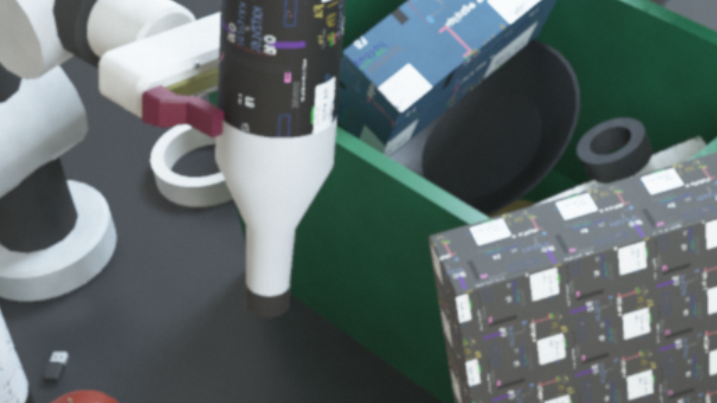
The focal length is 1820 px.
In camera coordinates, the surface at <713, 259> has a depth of 1.1 m.
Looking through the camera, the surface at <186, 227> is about 1.6 m away.
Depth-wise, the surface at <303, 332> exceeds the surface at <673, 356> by 0.3 m.
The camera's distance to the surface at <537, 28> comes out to 1.4 m.
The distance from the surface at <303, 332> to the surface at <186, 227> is 0.2 m.
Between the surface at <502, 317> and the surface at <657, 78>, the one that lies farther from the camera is the surface at <657, 78>.
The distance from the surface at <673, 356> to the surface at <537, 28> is 0.4 m.
